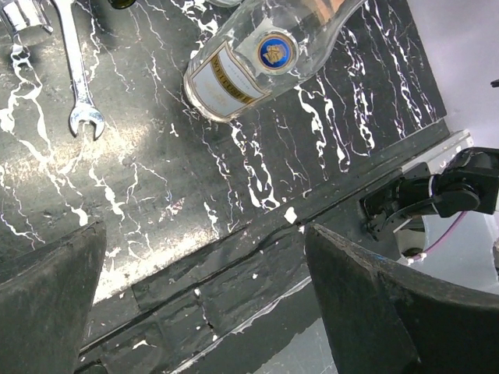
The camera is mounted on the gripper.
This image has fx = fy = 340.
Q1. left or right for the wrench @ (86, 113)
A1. left

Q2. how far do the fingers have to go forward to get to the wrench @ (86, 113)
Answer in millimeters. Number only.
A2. 185

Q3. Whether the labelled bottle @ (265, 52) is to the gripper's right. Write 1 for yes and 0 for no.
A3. 1

